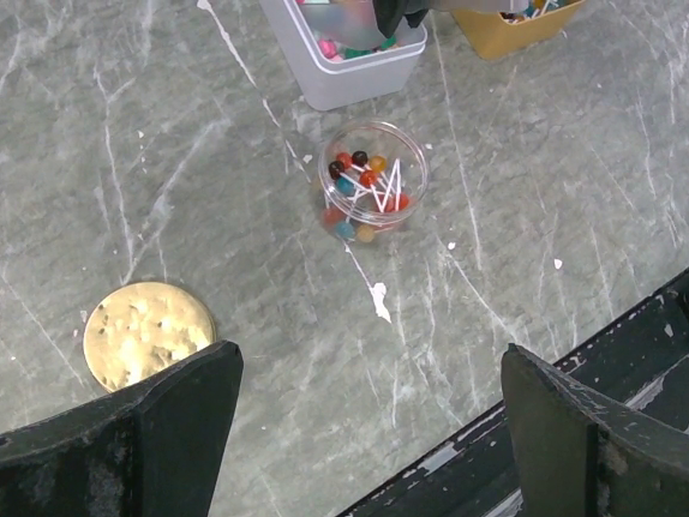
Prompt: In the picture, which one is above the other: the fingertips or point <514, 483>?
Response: the fingertips

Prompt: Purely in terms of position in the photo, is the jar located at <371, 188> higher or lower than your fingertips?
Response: higher

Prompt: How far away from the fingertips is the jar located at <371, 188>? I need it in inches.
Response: 11.5 inches

